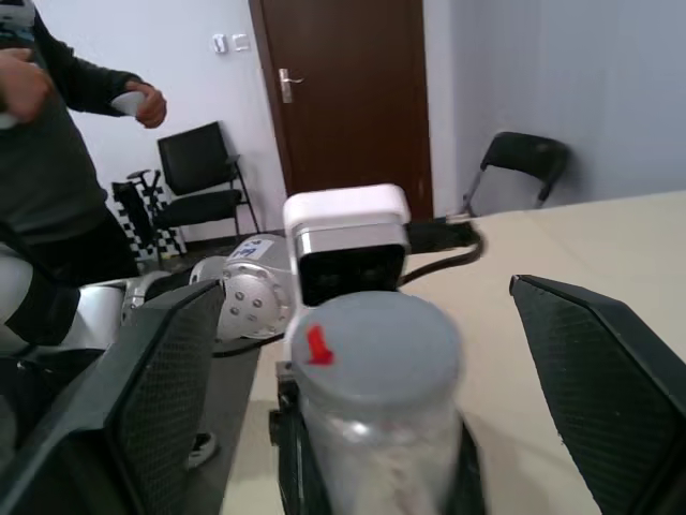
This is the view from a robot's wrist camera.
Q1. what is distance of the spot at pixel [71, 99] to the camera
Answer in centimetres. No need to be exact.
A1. 92 centimetres from the camera.

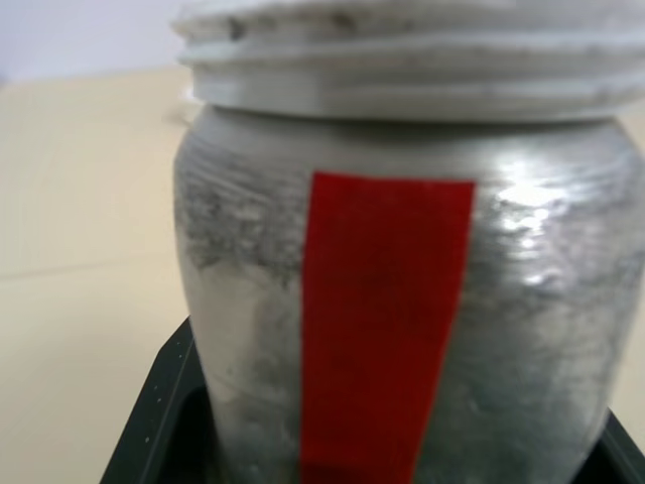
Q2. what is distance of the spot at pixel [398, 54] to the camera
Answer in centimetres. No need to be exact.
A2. 12 centimetres from the camera.

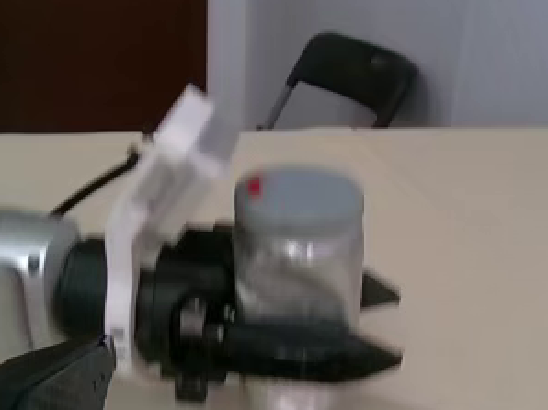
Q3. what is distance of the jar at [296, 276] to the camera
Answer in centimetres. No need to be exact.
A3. 28 centimetres from the camera.

